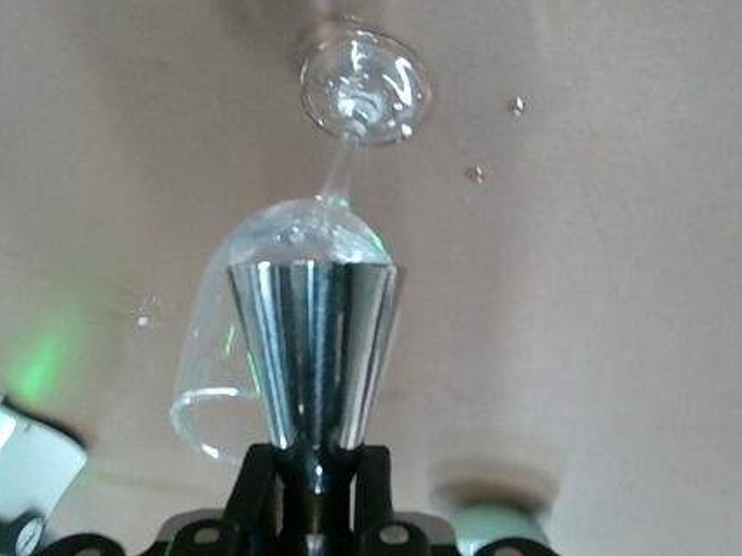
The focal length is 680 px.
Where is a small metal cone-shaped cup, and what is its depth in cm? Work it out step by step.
Position in the image: (316, 318)
Endpoints: (316, 262), (316, 492)
Span in the image = 492 − 262 = 230 px
Actual span ≈ 4.9 cm
Distance = focal length × actual span / span in the image = 680 × 4.9 / 230 = 14.5 cm
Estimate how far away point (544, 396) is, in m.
0.545
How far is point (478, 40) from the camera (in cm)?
31.6
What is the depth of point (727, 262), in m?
0.393
